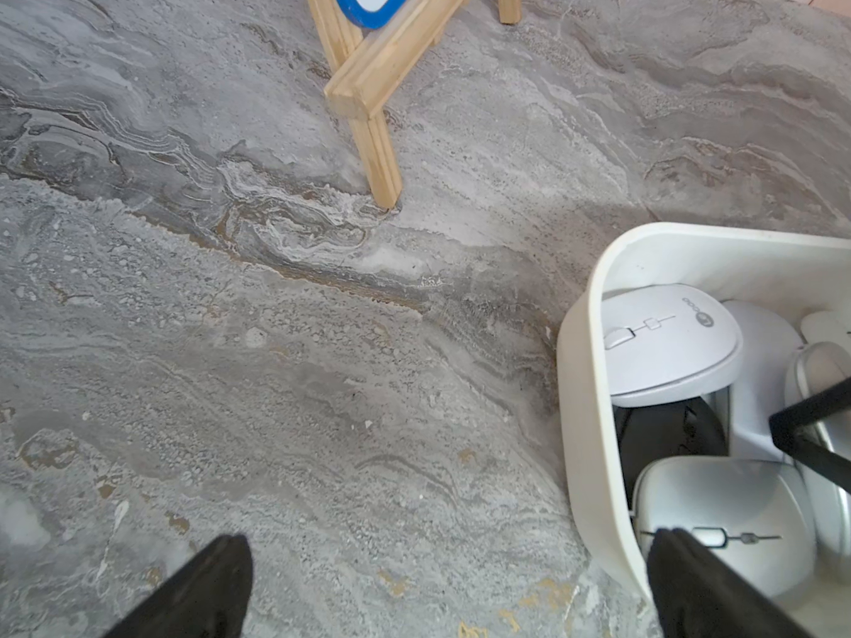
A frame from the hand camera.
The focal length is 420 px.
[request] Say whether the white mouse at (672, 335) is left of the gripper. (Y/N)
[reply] N
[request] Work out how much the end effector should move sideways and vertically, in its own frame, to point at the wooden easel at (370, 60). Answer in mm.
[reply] You'd move 33 millimetres left and 94 millimetres up.
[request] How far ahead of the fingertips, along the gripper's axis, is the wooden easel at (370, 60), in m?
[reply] Close to 0.134 metres.
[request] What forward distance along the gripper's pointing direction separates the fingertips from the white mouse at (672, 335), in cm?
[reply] 11.4 centimetres forward.
